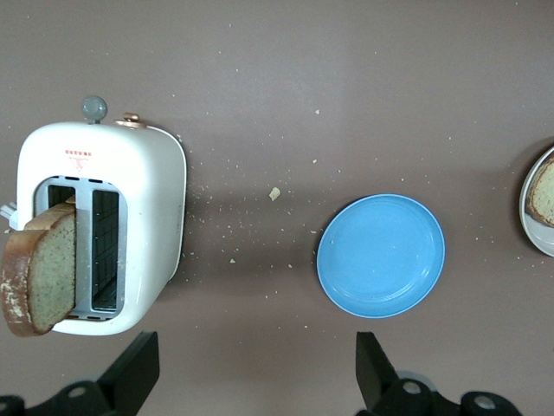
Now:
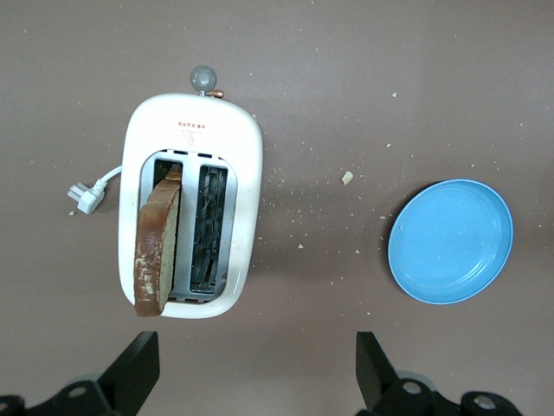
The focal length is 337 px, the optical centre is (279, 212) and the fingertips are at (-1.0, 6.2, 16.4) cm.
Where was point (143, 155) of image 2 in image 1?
[34, 182]
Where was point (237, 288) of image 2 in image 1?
[139, 306]
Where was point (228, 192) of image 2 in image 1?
[120, 215]
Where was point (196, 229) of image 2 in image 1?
[95, 249]
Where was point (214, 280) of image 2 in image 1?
[117, 298]
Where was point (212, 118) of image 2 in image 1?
[98, 145]
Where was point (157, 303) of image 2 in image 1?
[32, 325]
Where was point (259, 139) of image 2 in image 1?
[150, 164]
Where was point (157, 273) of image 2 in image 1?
[25, 296]
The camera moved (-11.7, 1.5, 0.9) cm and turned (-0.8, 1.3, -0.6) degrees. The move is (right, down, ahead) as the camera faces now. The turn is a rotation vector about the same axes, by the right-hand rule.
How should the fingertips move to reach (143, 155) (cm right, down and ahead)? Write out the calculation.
Match in image 1: (34, 182)
Lens distortion: small
Without the rotation = (34, 182) rotated by (0.8, -1.3, 0.6) degrees = (22, 174)
Shift in x = 22 - 143 = -121 px
Pixels from centre = 22 - 279 = -257 px
Depth = (focal length * move right - pixels from centre * move ahead) / shift = (337 * (-11.7) - (-257) * 0.9) / (-121) = (-3942.9 - (-231.3)) / (-121) = -3711.6 / (-121) = 30.7 cm
Right of the camera = (x - centre x) * depth / focal length = (143 - 279) * 30.7 / 337 = -12.4 cm
Down from the camera = (y - centre y) * depth / focal length = (155 - 212) * 30.7 / 337 = -5.2 cm
Offset = (right, down, depth) - fingertips = (-12.4, -5.2, 30.7) - (-1.0, 6.2, 16.4) = (-11.4, -11.4, 14.3) cm
If I closed now, would that point be between the fingertips? no
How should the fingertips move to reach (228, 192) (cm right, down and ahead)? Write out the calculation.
Match in image 1: (120, 215)
Lens distortion: small
Without the rotation = (120, 215) rotated by (0.8, -1.3, 0.6) degrees = (111, 209)
Shift in x = 111 - 228 = -117 px
Pixels from centre = 111 - 279 = -168 px
Depth = (focal length * move right - pixels from centre * move ahead) / shift = (337 * (-11.7) - (-168) * 0.9) / (-117) = (-3942.9 - (-151.2)) / (-117) = -3791.7 / (-117) = 32.4 cm
Right of the camera ≈ -5.0 cm
Down from the camera ≈ -1.8 cm
Offset = (right, down, depth) - fingertips = (-5.0, -1.8, 32.4) - (-1.0, 6.2, 16.4) = (-4.0, -8.0, 16.0) cm
If I closed now, would that point be between the fingertips? no
